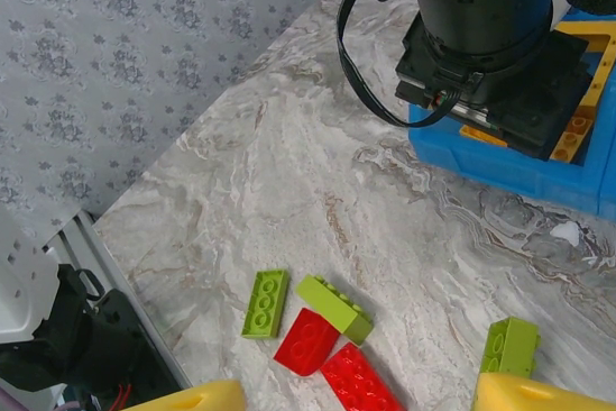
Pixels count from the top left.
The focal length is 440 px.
gripper opening for the lime brick located at (x=332, y=308) = 1 inch
range the red brick located at (x=305, y=341) to the table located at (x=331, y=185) = 7 inches
the lime brick located at (x=332, y=308) maximum length = 3 inches
shallower of the table and the lime brick located at (x=332, y=308) = the lime brick
sensor-to-red brick located at (x=305, y=341) distance = 14 inches
